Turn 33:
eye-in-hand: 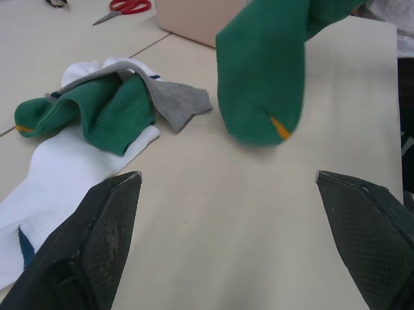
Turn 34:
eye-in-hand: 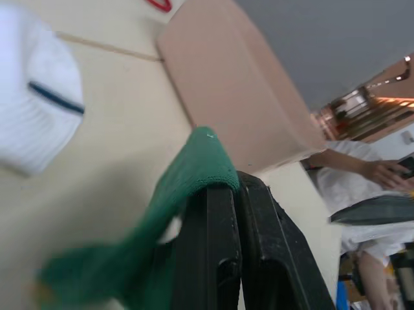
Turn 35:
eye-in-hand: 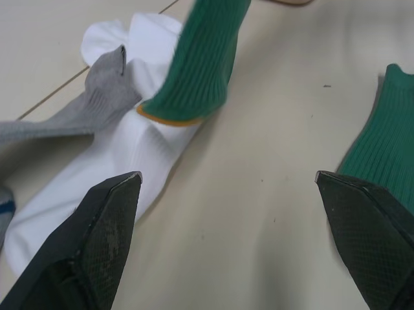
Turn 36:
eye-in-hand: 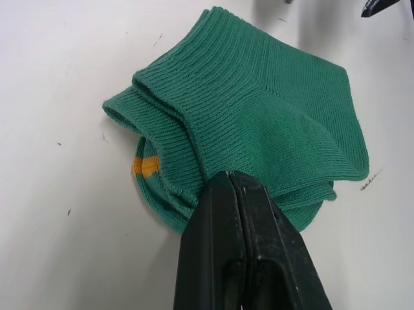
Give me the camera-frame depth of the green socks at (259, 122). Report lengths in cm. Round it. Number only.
11

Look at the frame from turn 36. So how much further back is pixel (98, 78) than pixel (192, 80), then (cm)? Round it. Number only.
2

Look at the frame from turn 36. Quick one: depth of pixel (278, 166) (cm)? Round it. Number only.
10

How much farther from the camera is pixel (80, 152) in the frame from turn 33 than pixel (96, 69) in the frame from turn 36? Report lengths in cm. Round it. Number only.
12

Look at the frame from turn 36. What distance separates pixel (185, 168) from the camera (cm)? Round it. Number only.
9

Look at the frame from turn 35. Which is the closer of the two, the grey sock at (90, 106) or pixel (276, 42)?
grey sock at (90, 106)

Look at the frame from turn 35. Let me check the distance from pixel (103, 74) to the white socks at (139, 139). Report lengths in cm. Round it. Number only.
6

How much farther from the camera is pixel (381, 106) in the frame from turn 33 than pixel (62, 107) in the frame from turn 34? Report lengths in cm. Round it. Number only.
17

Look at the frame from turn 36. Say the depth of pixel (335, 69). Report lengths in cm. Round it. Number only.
14

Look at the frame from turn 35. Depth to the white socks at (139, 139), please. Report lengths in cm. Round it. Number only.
17

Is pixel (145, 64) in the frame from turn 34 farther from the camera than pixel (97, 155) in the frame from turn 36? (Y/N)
Y

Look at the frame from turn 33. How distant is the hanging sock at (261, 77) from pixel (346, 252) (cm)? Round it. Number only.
17

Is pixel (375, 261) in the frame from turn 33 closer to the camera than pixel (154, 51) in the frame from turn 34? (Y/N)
Y

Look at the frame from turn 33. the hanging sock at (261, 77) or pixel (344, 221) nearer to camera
pixel (344, 221)

